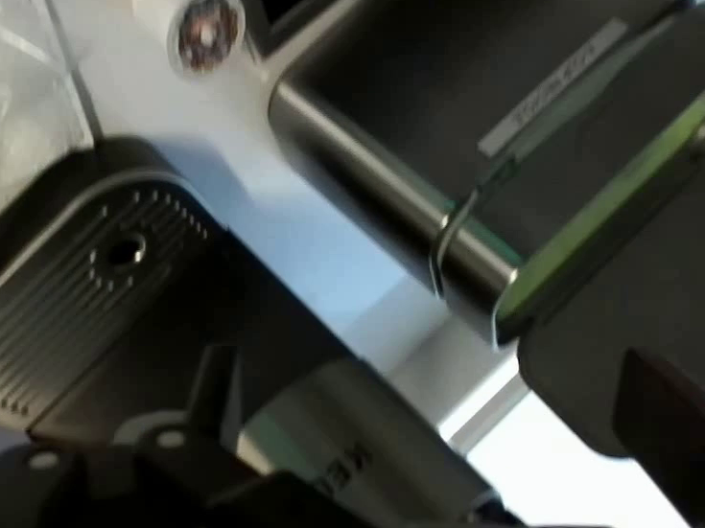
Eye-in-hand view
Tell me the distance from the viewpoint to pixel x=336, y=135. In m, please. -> Around 0.471 meters.
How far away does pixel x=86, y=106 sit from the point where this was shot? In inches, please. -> I'd estimate 15.6 inches.
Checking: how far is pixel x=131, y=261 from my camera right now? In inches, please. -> About 17.5 inches.
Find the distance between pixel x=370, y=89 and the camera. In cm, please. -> I'd estimate 47.5 centimeters.
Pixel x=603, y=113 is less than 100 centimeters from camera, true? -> Yes.
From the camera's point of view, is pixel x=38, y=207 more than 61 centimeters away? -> No.
